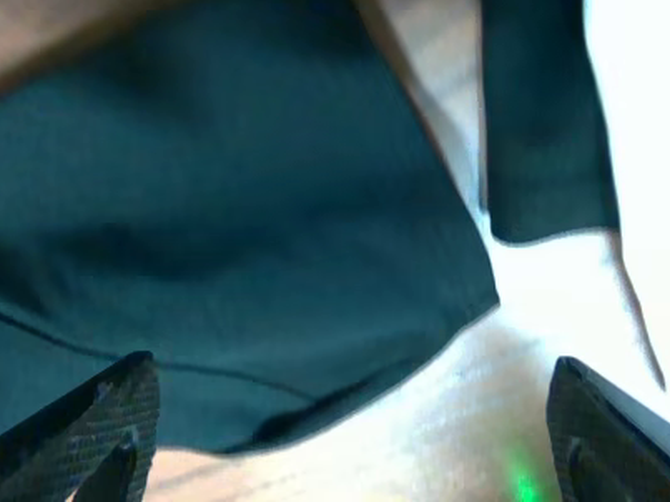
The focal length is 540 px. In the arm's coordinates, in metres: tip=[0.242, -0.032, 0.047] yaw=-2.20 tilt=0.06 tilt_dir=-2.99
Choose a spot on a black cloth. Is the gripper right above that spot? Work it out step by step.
Black cloth: at (190, 205)
Where the gripper would land: (345, 230)
Error right in the picture: about -0.042 m
Error up in the picture: about 0.007 m
Picture right, in the arm's axes = (cos(yaw), sin(yaw)) = (cos(-2.20), sin(-2.20)) = (-0.589, -0.808)
Picture up, in the arm's axes = (-sin(yaw), cos(yaw)) = (0.808, -0.589)
Move = error right * picture right + error up * picture up = -0.042 * (-0.589, -0.808) + 0.007 * (0.808, -0.589) = (0.030, 0.030) m
New position = tip + move = (0.242, -0.032) + (0.030, 0.030) = (0.272, -0.002) m
Length of the move = sqrt(0.030^2 + 0.030^2) = 0.042 m
Lined up (within 0.02 m)? 0.042 >= 0.02, so no
